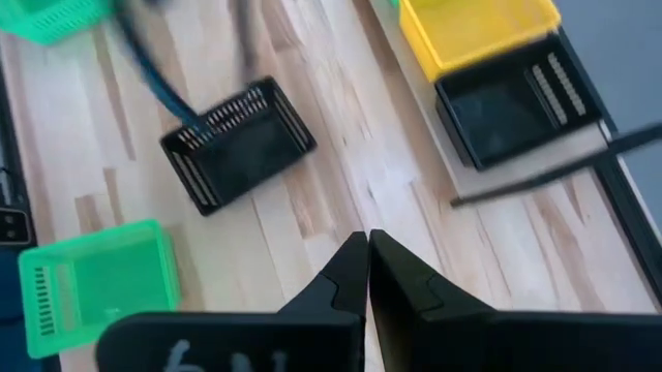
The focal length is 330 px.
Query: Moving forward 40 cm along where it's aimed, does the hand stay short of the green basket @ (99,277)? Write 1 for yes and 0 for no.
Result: 0
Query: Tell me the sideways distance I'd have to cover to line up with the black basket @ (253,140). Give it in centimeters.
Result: 12.3 cm left
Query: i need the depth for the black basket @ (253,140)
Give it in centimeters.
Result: About 44.8 cm
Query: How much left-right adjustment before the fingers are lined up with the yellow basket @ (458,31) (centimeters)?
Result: 15.1 cm right
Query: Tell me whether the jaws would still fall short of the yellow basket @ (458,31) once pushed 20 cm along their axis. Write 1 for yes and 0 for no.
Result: 1
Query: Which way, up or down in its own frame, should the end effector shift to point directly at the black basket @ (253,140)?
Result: Down
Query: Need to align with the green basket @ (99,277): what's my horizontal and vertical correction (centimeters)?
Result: 30.6 cm left, then 19.2 cm down
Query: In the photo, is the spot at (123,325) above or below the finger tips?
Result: Below
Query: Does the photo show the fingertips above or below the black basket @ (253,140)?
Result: Below
